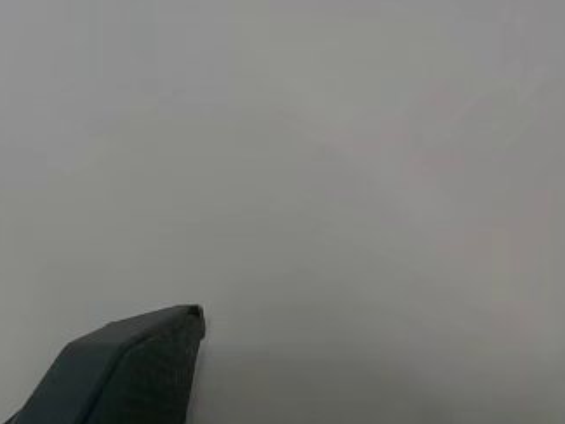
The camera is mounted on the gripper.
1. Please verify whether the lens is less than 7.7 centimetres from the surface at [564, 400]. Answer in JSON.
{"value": false}
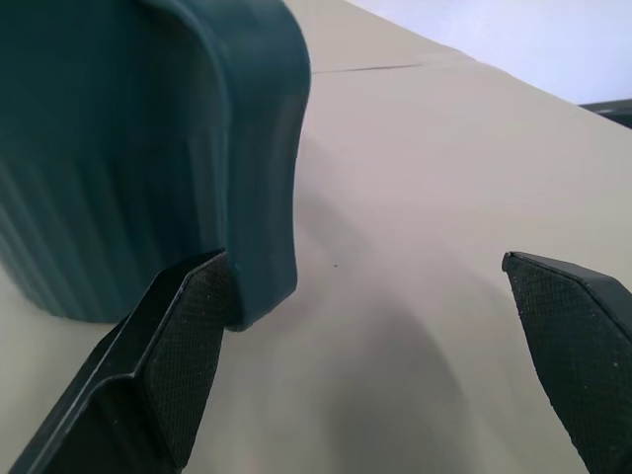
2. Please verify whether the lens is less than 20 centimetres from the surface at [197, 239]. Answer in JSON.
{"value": true}
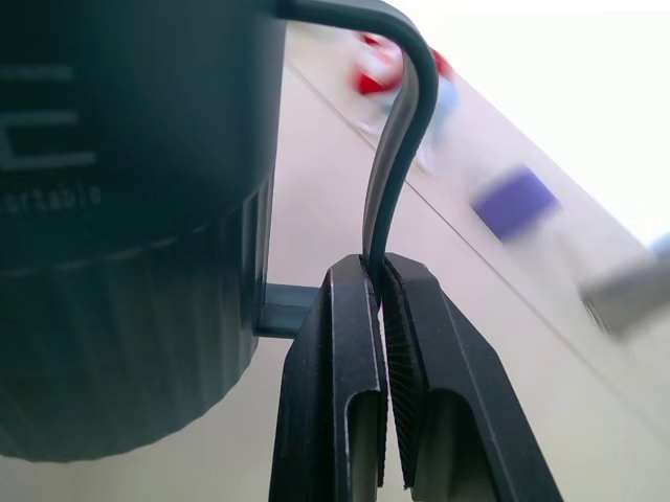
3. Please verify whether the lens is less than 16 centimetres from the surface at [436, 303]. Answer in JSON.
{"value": true}
